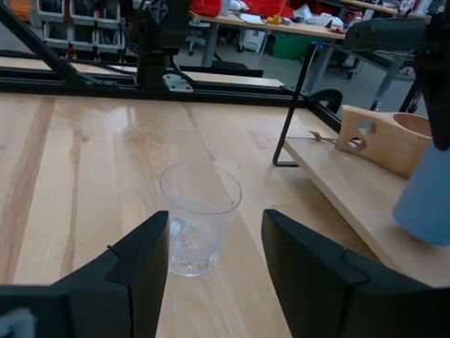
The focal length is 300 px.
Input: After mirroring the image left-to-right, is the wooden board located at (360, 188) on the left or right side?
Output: left
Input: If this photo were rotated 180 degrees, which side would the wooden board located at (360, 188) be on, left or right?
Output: left
